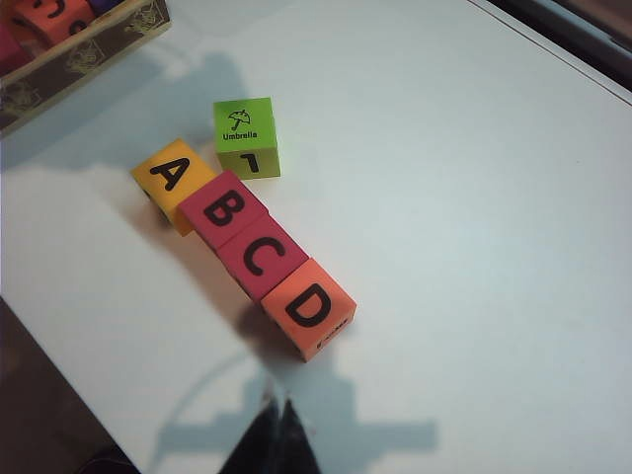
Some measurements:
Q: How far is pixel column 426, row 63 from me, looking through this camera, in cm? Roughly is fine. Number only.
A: 48
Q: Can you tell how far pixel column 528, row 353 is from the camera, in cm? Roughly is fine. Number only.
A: 36
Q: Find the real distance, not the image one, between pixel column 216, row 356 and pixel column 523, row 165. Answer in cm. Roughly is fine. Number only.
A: 33
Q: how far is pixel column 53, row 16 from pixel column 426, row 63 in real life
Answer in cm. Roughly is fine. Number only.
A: 37
